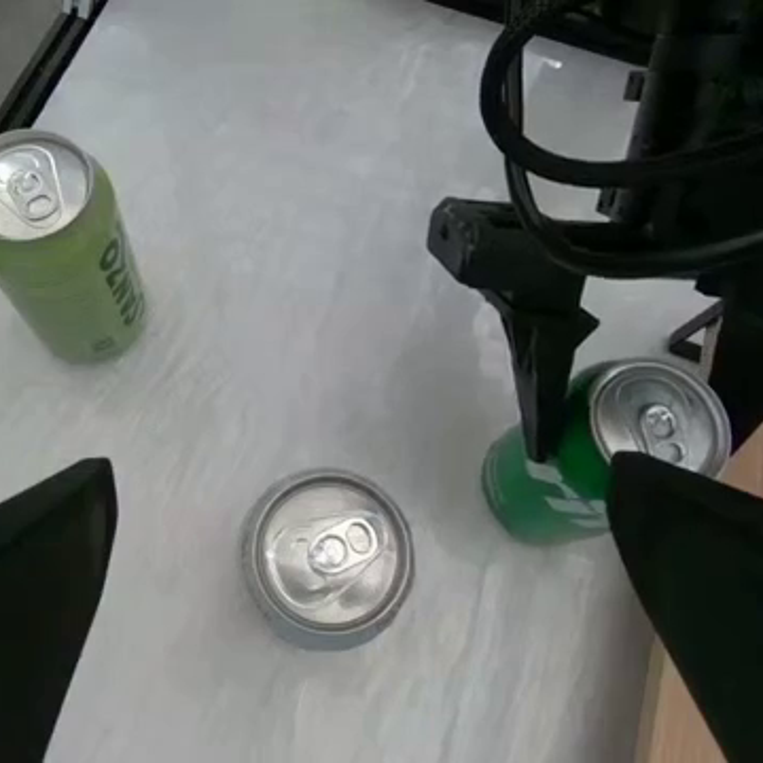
Please say if the green aluminium soda can @ <41, 225> is on the left or right of the tool.
Answer:
Left.
Along the gripper's pointing direction, how far is the fingertip plane from the green aluminium soda can @ <41, 225>?
Answer:
0.185m.
If I want the jaws centered on the green aluminium soda can @ <41, 225> vertically in the wrist view, how far up or down do I go?
Answer:
Up: 0.018m.
